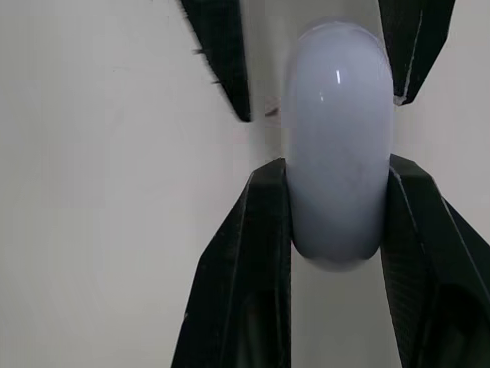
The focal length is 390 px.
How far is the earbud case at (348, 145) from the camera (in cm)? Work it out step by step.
Actual size ≈ 1.9 cm
Edge pixels: (287, 143), (389, 147)
Size in the image = √((389 - 287)² + (147 - 143)²) = 102 px
Distance = focal length × actual size / size in the image = 390 × 1.9 / 102 = 7.3 cm
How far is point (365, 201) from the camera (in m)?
0.074
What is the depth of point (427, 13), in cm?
7.8
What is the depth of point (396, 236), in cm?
7.3
